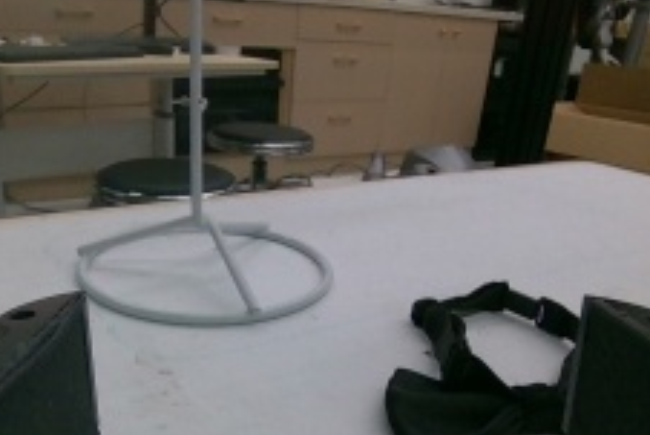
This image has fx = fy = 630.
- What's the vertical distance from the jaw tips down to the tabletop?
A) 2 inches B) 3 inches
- B
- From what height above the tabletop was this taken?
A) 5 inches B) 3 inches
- A
